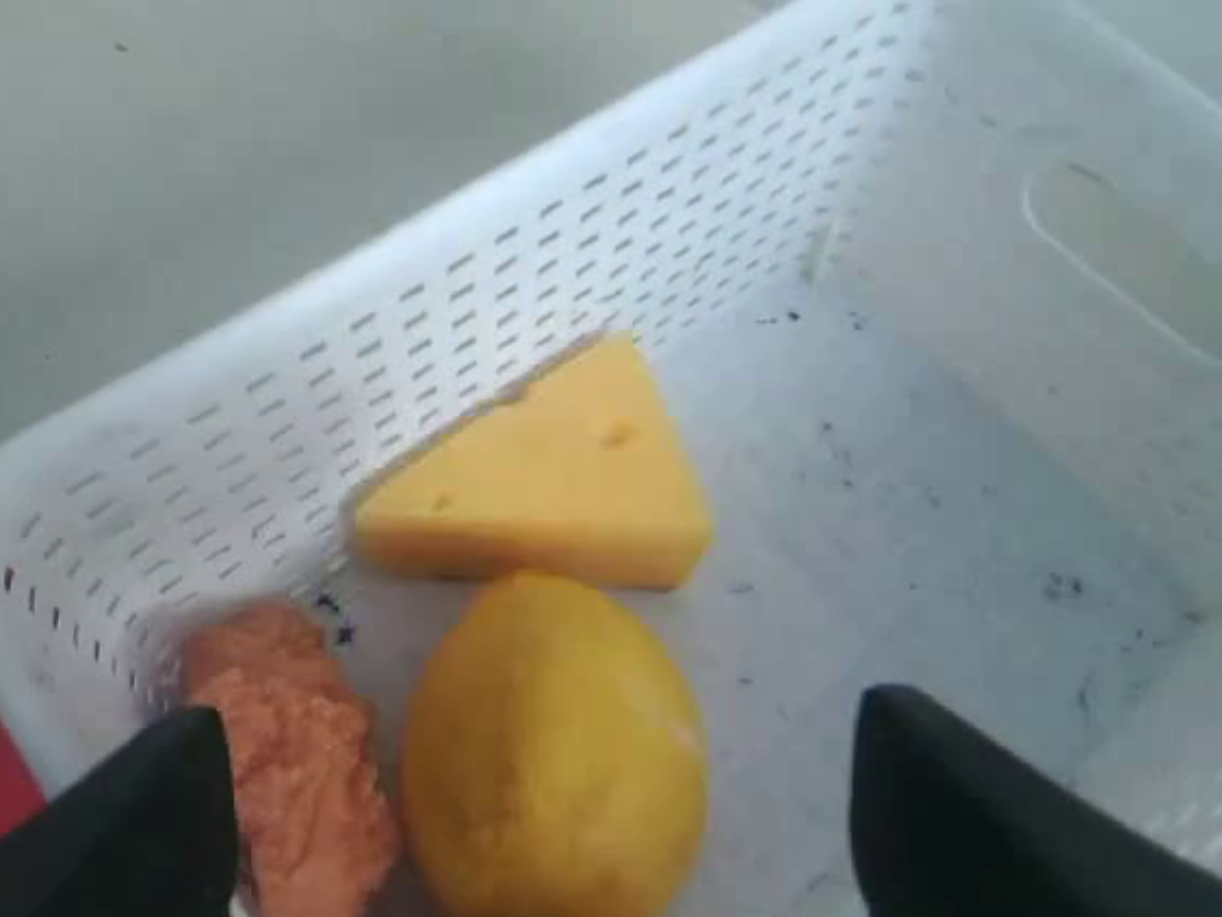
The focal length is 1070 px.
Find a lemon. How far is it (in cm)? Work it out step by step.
Pixel: (555, 746)
Opposite edges: (404, 761), (705, 761)
Size in the image = 705 − 404 = 301 px
Real size ≈ 5.0 cm
Distance = focal length × real size / size in the image = 1070 × 5.0 / 301 = 17.8 cm
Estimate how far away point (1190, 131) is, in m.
0.19
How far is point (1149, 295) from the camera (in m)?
0.21
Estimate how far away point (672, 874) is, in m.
0.17
